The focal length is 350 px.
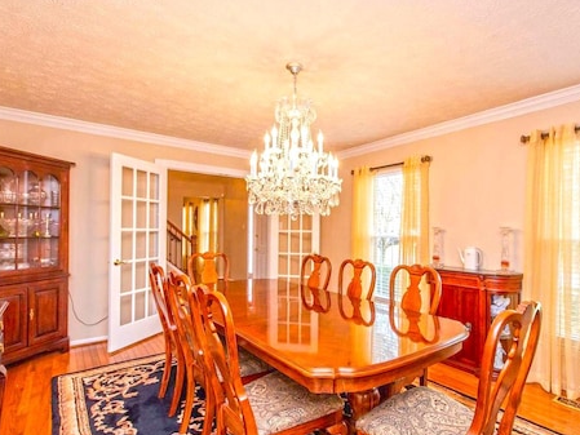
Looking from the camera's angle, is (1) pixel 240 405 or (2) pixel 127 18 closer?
(1) pixel 240 405

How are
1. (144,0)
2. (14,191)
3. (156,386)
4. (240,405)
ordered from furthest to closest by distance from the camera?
(14,191) > (156,386) > (144,0) > (240,405)

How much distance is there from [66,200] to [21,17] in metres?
2.04

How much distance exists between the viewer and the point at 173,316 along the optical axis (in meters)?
2.42

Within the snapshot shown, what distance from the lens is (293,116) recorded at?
7.62 feet

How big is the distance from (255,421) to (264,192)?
1351 mm

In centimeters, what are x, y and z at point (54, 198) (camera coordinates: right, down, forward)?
(-229, -18, 382)

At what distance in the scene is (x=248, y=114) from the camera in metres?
3.53

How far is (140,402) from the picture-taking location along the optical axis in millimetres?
2655

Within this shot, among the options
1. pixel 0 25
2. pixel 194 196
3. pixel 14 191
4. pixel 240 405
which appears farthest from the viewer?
pixel 194 196

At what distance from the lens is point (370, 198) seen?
4.50m

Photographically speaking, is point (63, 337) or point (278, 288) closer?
point (278, 288)

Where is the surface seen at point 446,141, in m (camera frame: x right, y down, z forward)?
(1.68, -0.81, 3.62)

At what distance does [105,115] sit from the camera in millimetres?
3799

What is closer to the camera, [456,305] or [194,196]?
[456,305]

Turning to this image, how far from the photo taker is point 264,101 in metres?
3.16

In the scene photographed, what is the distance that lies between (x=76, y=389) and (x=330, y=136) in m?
3.44

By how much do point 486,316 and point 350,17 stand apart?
2.54 meters

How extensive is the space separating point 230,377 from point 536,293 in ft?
8.63

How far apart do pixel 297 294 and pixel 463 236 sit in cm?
183

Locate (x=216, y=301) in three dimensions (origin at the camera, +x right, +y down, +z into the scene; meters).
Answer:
(-0.30, 0.35, 1.51)

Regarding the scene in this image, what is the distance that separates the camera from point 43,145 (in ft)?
12.9

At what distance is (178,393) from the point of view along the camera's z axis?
2.44 meters
